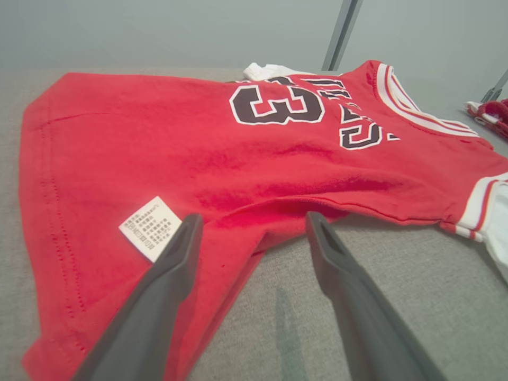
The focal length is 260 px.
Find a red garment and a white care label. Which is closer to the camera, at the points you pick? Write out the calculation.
Red garment: at (255, 152), depth ≈ 18.9 cm
White care label: at (149, 228), depth ≈ 13.8 cm
Comparison: 13.8 < 18.9
Answer: white care label
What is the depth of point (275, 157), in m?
0.192
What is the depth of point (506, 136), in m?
0.341
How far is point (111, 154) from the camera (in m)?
0.160
